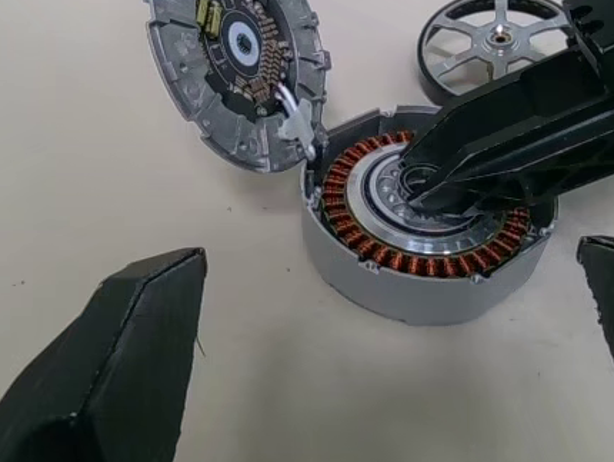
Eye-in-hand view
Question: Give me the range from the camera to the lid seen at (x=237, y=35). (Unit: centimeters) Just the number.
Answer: 17.3

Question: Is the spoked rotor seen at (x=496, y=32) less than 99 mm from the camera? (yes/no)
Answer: No.

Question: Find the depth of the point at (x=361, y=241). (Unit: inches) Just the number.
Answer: 7.1

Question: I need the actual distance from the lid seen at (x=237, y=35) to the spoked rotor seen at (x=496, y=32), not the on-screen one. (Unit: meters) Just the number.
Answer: 0.130

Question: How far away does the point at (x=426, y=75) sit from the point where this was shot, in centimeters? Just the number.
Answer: 24.8

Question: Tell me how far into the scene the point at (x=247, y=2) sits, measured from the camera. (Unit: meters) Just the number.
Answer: 0.179

